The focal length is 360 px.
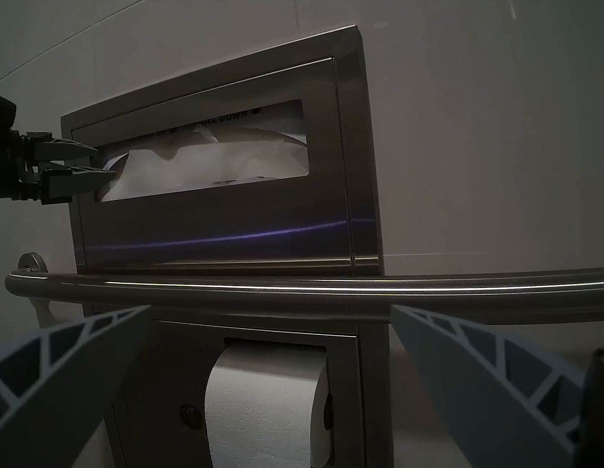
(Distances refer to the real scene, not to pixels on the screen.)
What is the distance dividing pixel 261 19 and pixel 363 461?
476mm

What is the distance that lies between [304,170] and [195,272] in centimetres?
18.3

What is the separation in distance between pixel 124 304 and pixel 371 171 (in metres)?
0.30

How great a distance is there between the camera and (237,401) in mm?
352

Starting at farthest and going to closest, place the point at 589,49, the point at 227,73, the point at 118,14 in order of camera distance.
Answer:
the point at 118,14 → the point at 227,73 → the point at 589,49

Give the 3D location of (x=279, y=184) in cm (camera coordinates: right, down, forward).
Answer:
(-2.3, -5.0, 36.3)

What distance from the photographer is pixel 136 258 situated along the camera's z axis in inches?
17.70

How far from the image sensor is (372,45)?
31.8 cm

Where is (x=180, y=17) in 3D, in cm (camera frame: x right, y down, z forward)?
(-14.2, -25.9, 38.4)

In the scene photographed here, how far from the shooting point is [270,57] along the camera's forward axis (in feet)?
1.14

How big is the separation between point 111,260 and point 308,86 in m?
0.35

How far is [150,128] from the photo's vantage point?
413mm

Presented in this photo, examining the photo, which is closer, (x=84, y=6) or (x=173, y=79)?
(x=173, y=79)

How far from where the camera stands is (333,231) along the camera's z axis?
0.35 m

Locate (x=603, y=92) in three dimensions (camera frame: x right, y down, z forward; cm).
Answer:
(25.4, -11.5, 25.9)

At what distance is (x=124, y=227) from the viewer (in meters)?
0.45

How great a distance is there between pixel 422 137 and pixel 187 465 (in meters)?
0.50

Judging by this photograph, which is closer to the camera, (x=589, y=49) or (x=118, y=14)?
(x=589, y=49)

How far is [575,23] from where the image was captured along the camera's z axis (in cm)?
25.7

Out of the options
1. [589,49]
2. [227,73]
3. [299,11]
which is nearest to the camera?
[589,49]

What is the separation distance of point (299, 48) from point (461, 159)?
0.19m

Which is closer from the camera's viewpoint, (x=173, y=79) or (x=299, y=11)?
(x=299, y=11)

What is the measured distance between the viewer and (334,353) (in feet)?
1.16
